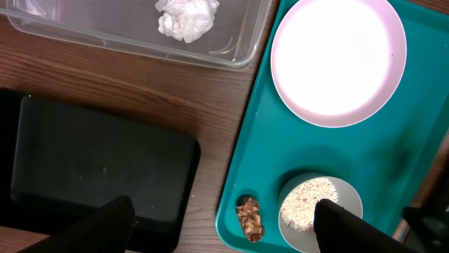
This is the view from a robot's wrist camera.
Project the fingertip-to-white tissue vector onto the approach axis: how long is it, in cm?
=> 23.1 cm.
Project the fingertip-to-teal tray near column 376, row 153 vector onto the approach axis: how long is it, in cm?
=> 23.0 cm.
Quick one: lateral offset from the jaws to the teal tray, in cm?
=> 23.8 cm to the right.
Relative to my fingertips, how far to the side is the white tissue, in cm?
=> 4.6 cm to the left.
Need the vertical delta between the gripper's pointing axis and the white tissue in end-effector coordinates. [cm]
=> 6.7 cm up.
